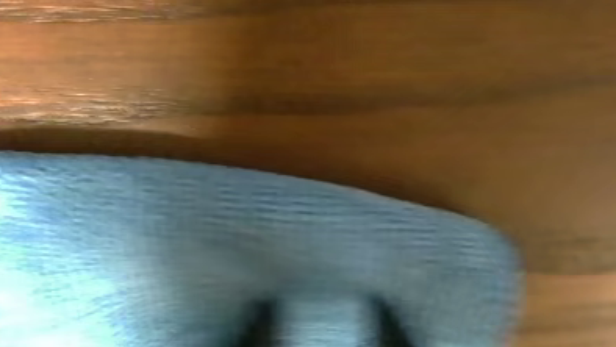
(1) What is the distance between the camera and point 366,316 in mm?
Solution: Roughly 95 millimetres from the viewpoint.
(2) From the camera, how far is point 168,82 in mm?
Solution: It's roughly 85 millimetres from the lens.
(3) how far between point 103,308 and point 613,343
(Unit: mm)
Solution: ~102 millimetres
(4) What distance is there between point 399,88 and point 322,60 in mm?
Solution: Roughly 14 millimetres.
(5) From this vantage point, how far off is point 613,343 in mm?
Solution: It's about 105 millimetres away.
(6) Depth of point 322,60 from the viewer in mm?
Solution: Somewhere near 86 millimetres.
